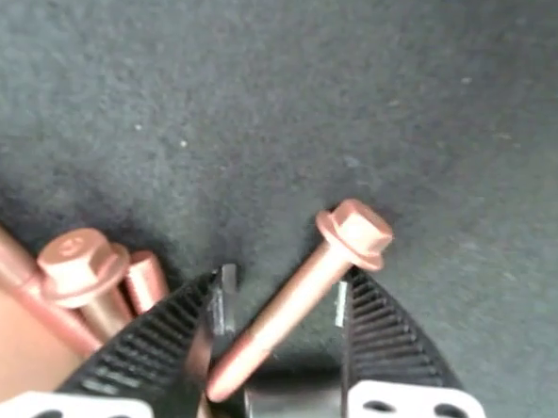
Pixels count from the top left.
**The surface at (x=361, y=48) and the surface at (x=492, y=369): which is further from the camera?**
surface at (x=492, y=369)

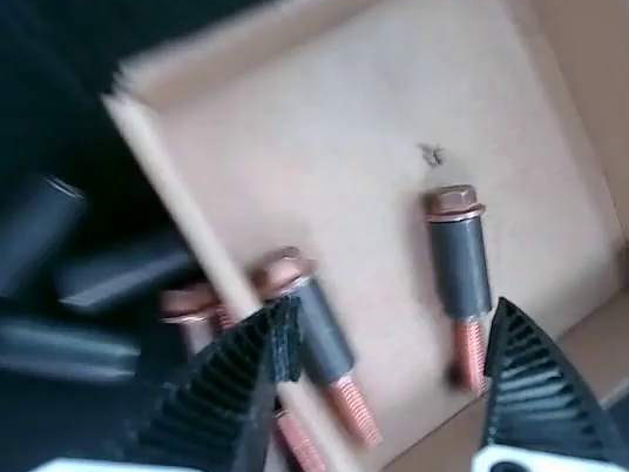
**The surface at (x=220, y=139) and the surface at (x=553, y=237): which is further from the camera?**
surface at (x=553, y=237)

